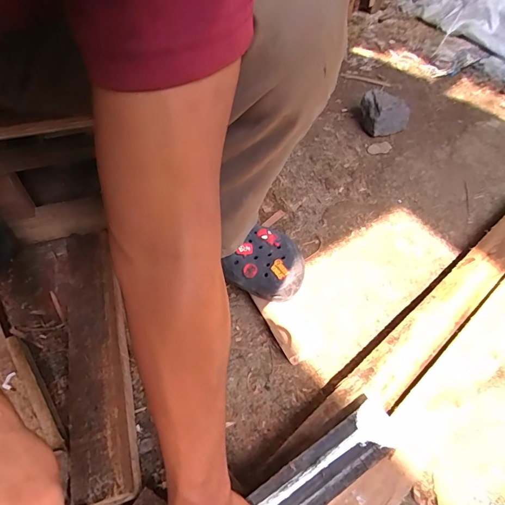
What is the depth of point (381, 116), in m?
0.812
